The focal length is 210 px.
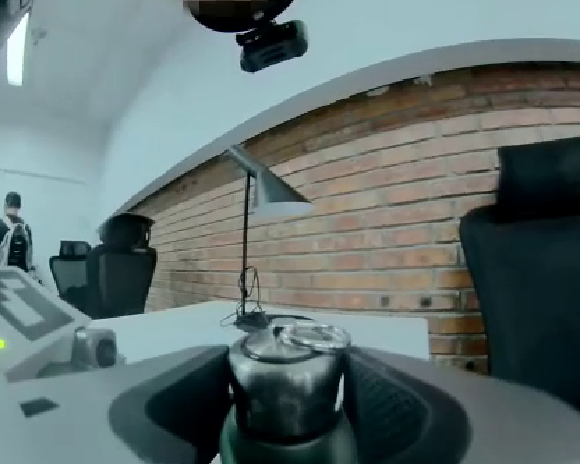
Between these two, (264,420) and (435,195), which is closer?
(264,420)

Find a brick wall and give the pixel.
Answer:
[417,211]

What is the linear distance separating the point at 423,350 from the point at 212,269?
885 mm

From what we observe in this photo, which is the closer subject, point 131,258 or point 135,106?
point 131,258

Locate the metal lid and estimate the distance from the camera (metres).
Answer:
[286,381], 0.071 metres

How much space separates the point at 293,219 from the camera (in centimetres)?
72.8

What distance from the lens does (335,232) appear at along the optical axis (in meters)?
0.642

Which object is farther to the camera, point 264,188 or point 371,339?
point 264,188

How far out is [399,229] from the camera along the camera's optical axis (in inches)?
21.31

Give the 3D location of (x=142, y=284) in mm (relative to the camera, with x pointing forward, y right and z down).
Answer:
(953, -778, 273)

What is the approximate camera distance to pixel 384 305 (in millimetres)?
538

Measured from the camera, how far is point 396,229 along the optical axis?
54.4 cm

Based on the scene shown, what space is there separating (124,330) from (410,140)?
93.4cm

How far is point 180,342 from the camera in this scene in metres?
0.388

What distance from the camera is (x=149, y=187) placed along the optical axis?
1.262m

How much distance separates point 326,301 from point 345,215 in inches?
10.70

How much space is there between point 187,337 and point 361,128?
2.484 ft

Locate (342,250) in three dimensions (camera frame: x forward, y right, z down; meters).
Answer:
(0.622, 0.157, 0.054)

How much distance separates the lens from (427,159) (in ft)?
1.689
